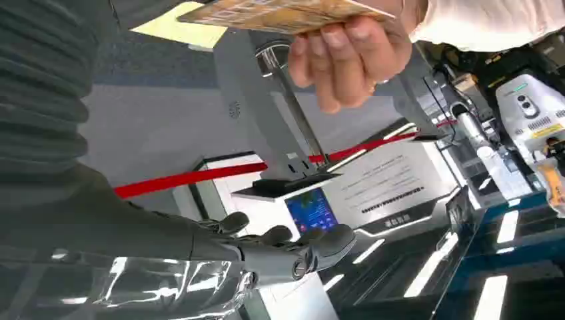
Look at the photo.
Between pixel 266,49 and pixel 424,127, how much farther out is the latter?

~3.0 feet

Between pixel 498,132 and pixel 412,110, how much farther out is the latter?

~4.6 feet

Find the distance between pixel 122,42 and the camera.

~4.7 feet

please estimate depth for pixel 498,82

~4.7 feet

